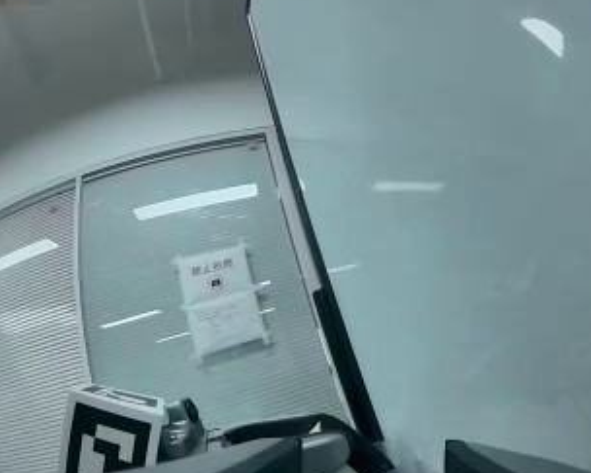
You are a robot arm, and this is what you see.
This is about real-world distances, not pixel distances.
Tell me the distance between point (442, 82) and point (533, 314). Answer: 10.9 cm.
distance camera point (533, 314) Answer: 8.5 cm.
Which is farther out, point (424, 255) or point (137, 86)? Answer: Point (137, 86).
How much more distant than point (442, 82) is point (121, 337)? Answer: 113.0 cm.
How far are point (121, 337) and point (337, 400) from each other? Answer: 101.9 cm.
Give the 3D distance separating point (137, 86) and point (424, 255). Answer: 233.6 cm.
